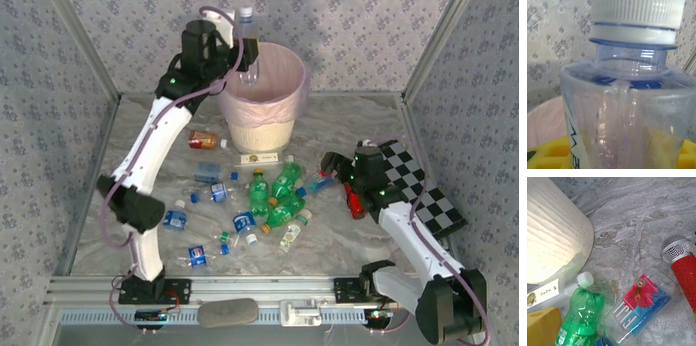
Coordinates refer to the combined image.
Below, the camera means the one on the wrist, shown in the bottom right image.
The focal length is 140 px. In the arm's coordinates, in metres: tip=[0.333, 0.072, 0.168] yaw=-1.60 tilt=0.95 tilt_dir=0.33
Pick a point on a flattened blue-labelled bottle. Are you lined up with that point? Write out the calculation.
Flattened blue-labelled bottle: at (637, 307)
Spot straight below the gripper: (670, 318)
Gap right in the picture: about -0.034 m
Gap up in the picture: about 0.014 m
Picture right, in the arm's axes = (cos(yaw), sin(yaw)) = (cos(-1.60), sin(-1.60)) = (-0.029, -1.000)
Picture up, in the arm's axes = (-sin(yaw), cos(yaw)) = (1.000, -0.029)
Move = gap right * picture right + gap up * picture up = -0.034 * (-0.029, -1.000) + 0.014 * (1.000, -0.029) = (0.015, 0.034) m
New position = tip + move = (0.333, 0.072) + (0.015, 0.034) = (0.348, 0.106) m
Distance to move = sqrt(0.015^2 + 0.034^2) = 0.037 m
Lined up (within 0.02 m)? 0.037 >= 0.02, so no
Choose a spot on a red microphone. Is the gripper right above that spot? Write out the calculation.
Red microphone: at (693, 279)
Spot straight below the gripper: (670, 318)
Gap right in the picture: about 0.044 m
Gap up in the picture: about 0.046 m
Picture right, in the arm's axes = (cos(yaw), sin(yaw)) = (cos(-1.60), sin(-1.60)) = (-0.029, -1.000)
Picture up, in the arm's axes = (-sin(yaw), cos(yaw)) = (1.000, -0.029)
Move = gap right * picture right + gap up * picture up = 0.044 * (-0.029, -1.000) + 0.046 * (1.000, -0.029) = (0.045, -0.045) m
New position = tip + move = (0.333, 0.072) + (0.045, -0.045) = (0.378, 0.027) m
Distance to move = sqrt(0.045^2 + (-0.045)^2) = 0.064 m
Lined up (within 0.02 m)? 0.064 >= 0.02, so no
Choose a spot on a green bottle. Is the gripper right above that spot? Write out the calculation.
Green bottle: at (580, 317)
Spot straight below the gripper: (670, 318)
Gap right in the picture: about -0.135 m
Gap up in the picture: about 0.004 m
Picture right, in the arm's axes = (cos(yaw), sin(yaw)) = (cos(-1.60), sin(-1.60)) = (-0.029, -1.000)
Picture up, in the arm's axes = (-sin(yaw), cos(yaw)) = (1.000, -0.029)
Move = gap right * picture right + gap up * picture up = -0.135 * (-0.029, -1.000) + 0.004 * (1.000, -0.029) = (0.008, 0.135) m
New position = tip + move = (0.333, 0.072) + (0.008, 0.135) = (0.341, 0.207) m
Distance to move = sqrt(0.008^2 + 0.135^2) = 0.135 m
Lined up (within 0.02 m)? 0.135 >= 0.02, so no
